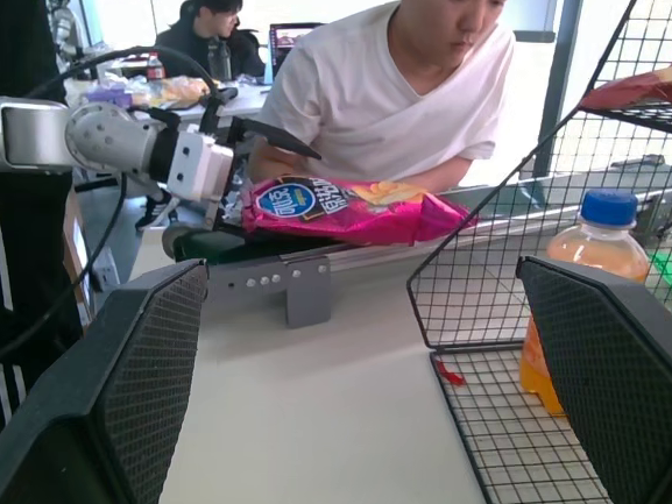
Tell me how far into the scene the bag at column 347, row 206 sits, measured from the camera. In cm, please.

The depth is 40.8 centimetres.

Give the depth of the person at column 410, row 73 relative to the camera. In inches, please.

Its depth is about 31.2 inches.

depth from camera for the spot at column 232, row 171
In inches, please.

The spot at column 232, row 171 sits about 15.0 inches away.

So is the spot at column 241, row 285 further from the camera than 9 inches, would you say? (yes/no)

Yes.

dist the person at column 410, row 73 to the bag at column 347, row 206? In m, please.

Roughly 0.483 metres in a straight line.

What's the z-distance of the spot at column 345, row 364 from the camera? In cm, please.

Close to 37.8 centimetres.

